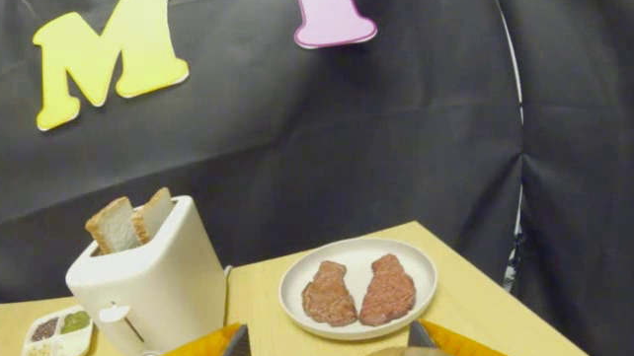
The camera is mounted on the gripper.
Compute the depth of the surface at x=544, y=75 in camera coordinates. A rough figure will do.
22 in.

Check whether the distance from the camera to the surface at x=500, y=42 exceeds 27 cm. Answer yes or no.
Yes.

